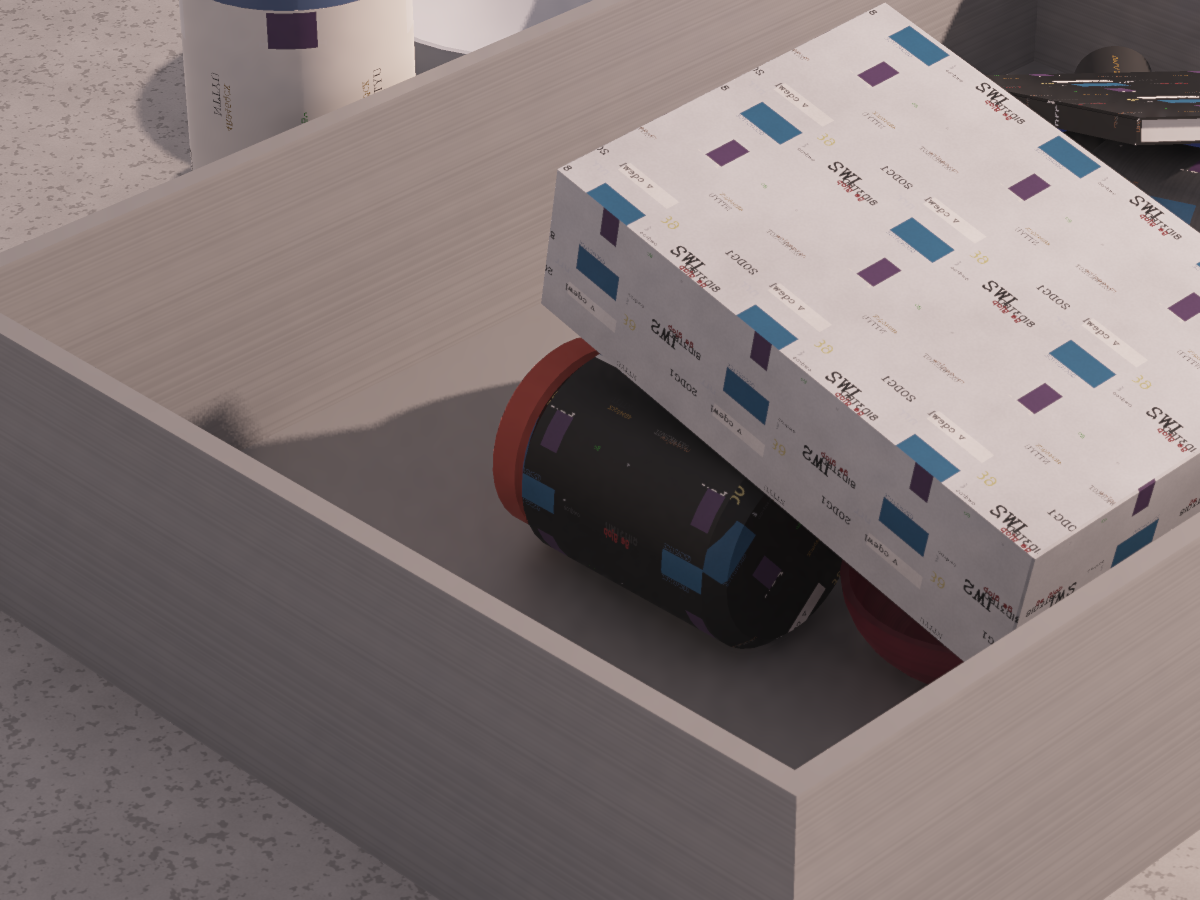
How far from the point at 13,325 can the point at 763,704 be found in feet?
0.92

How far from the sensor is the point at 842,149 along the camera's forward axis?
1198 millimetres

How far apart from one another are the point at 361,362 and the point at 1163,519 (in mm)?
362

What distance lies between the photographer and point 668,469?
1.19m

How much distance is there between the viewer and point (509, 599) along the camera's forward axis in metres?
1.25

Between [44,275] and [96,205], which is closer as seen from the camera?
[44,275]

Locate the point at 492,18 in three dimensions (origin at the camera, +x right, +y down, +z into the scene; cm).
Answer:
(-4.9, -19.6, 161.1)

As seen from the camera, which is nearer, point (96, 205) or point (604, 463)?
point (604, 463)

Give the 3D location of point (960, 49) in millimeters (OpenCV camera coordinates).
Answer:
(159, -176, 1564)

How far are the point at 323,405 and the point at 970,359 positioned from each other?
315 mm

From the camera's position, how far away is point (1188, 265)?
1.17 meters

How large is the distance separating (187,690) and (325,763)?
70 millimetres

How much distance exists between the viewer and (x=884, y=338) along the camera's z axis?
1.13m

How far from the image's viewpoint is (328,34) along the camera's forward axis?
1.31 meters

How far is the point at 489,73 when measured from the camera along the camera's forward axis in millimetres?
1350

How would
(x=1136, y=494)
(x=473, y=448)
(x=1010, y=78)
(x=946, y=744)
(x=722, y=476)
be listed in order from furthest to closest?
(x=1010, y=78) → (x=473, y=448) → (x=722, y=476) → (x=1136, y=494) → (x=946, y=744)

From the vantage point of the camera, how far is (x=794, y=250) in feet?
3.81
